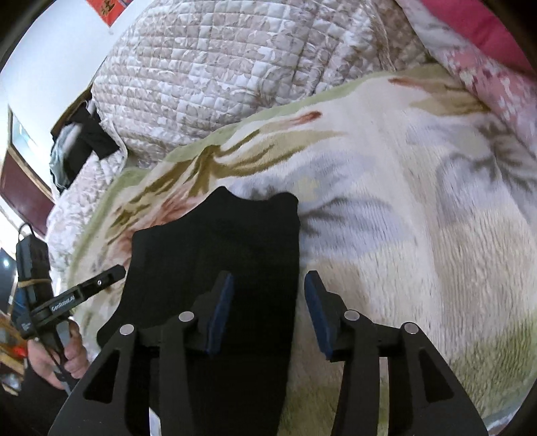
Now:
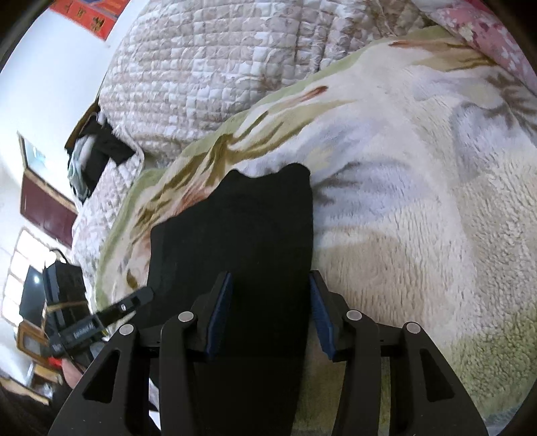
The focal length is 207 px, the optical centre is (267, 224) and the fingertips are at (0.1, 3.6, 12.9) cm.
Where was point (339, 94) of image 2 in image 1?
[332, 124]
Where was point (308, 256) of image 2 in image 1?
[294, 283]
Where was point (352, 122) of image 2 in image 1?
[342, 157]
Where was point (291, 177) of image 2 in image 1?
[280, 206]
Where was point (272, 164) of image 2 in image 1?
[260, 186]
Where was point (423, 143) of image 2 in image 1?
[408, 187]
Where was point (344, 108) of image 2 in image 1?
[336, 140]
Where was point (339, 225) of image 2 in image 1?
[323, 257]
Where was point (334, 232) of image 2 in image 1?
[318, 263]
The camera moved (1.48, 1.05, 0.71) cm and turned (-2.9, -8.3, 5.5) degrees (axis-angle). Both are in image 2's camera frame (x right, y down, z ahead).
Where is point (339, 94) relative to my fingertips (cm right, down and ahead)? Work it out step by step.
In image 1: (332, 124)
Lens distortion: too large to triangulate
Estimated depth ≈ 20.6 cm
Right of the camera ≈ 8.9 cm
Down from the camera ≈ -16.0 cm
Offset = (right, down, depth) - fingertips = (8.9, -16.0, 20.6) - (0.1, 3.6, 12.9) = (8.8, -19.6, 7.7) cm
If I closed now, would that point be between the fingertips? no
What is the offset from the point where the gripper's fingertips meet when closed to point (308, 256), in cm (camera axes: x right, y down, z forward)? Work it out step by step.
In image 1: (294, 283)
Lens distortion: small
Corrected for the turn = (294, 283) rotated by (2.9, 8.3, -5.5) degrees = (330, 269)
Parallax in x = 330 - 308 = 22 px
Pixels from centre = 330 - 267 = 63 px
Depth = (focal length * move right - pixels from centre * move ahead) / parallax = (207 * 1.48 - 63 * 0.71) / 22 = (306.36 - 44.73) / 22 = 261.63 / 22 = 11.9 cm
Right of the camera ≈ 2.5 cm
Down from the camera ≈ 1.9 cm
Offset = (right, down, depth) - fingertips = (2.5, 1.9, 11.9) - (0.1, 3.6, 12.9) = (2.4, -1.7, -1.0) cm
If I closed now, would that point be between the fingertips? no
